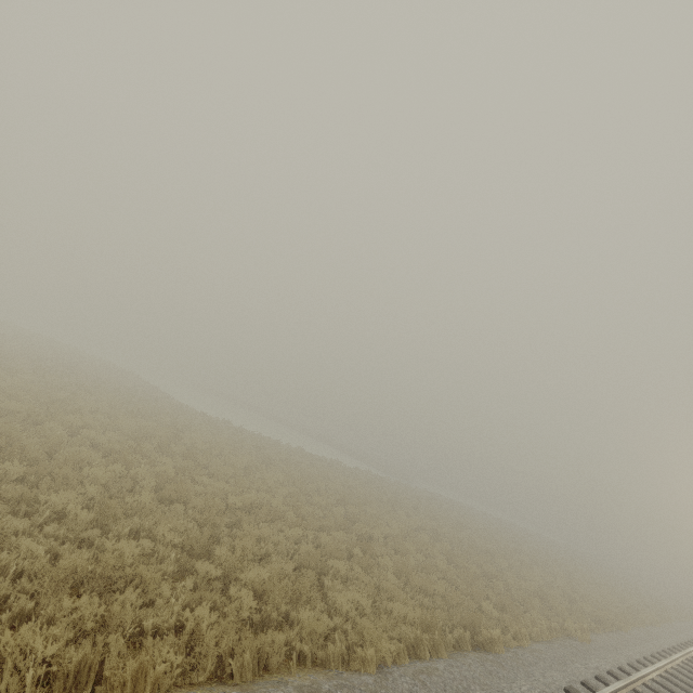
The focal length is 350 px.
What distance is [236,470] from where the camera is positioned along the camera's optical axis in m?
14.9

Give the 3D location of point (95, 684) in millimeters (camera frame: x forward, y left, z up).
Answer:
(4094, 2962, -3998)

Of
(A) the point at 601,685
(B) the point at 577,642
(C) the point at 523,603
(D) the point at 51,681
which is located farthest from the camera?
(C) the point at 523,603

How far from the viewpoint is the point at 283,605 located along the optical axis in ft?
21.9

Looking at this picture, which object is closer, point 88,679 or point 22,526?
point 88,679

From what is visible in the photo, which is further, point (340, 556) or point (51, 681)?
point (340, 556)

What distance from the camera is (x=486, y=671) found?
23.4ft

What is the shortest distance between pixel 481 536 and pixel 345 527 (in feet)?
53.6

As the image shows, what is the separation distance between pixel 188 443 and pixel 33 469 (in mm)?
9338

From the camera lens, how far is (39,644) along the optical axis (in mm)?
3848

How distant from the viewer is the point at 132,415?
17.1 m

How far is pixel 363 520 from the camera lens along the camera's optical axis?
15.8 metres

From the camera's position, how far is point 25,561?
5332mm

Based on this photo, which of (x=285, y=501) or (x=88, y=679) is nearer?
(x=88, y=679)

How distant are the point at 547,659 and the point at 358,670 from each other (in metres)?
6.30

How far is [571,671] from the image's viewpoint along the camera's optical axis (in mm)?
8461

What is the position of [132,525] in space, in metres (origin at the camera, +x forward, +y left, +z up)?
(7.93, 4.89, -4.10)

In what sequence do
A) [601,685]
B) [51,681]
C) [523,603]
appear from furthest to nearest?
[523,603]
[601,685]
[51,681]

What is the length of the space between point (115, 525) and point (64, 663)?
455 centimetres
